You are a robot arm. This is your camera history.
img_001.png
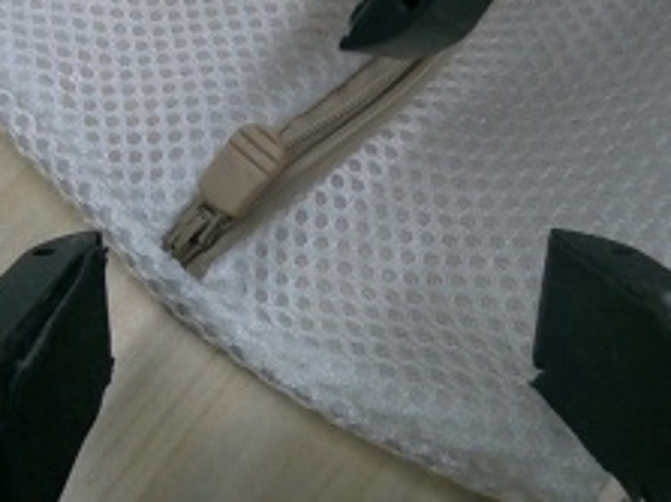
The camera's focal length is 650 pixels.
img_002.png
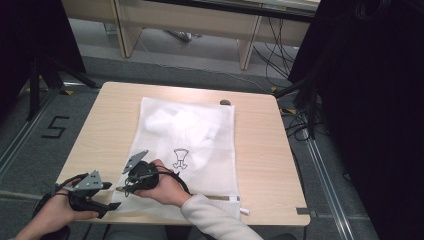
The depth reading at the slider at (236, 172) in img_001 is 13 centimetres.
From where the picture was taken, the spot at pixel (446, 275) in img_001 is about 13 centimetres away.
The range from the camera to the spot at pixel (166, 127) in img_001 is 14 centimetres.
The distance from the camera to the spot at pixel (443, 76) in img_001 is 15 centimetres.
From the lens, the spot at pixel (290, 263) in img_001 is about 13 centimetres away.
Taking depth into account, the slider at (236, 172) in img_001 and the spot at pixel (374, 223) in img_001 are 3 centimetres apart.
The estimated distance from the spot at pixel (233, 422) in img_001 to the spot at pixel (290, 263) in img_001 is 3 centimetres.
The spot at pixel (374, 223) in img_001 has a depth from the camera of 13 centimetres.
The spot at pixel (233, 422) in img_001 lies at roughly 12 centimetres from the camera.
